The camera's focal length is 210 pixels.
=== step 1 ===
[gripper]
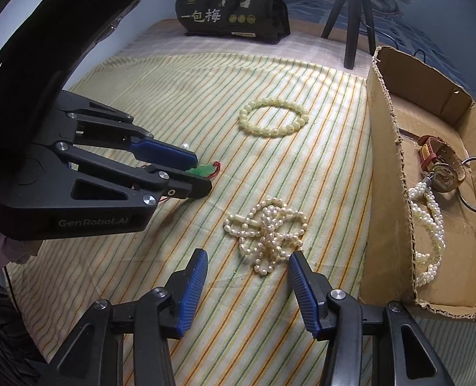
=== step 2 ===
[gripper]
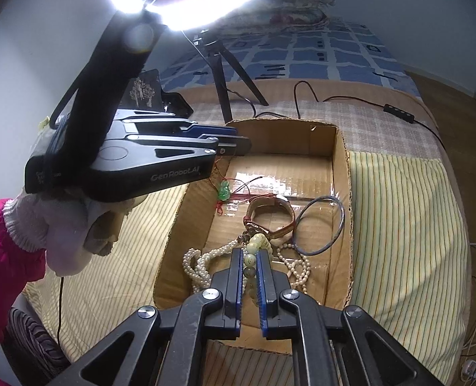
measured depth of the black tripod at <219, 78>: 322 mm
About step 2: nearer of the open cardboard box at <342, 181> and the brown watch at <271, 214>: The open cardboard box
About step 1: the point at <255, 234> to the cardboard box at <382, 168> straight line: 98 mm
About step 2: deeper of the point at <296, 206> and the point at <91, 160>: The point at <296, 206>
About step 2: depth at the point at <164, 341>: 60 mm
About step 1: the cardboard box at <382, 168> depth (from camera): 113 mm
